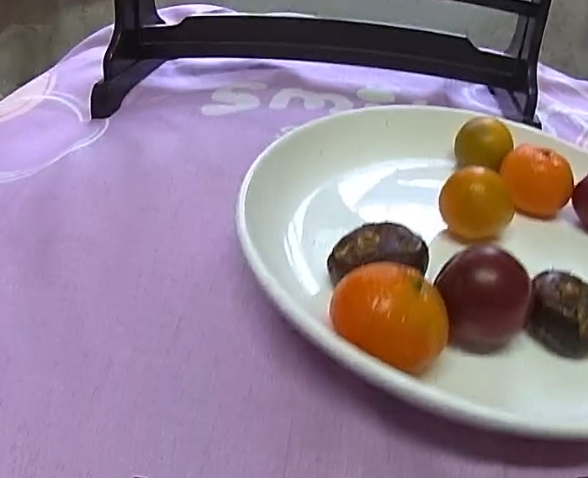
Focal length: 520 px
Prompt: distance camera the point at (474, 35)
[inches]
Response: About 37.7 inches.

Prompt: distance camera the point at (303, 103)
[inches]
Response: About 15.4 inches.

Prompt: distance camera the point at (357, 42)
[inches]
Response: About 16.4 inches.

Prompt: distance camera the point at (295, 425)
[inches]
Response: About 7.0 inches.

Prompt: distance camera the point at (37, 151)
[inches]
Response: About 13.4 inches.

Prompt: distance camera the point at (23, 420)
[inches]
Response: About 6.8 inches.

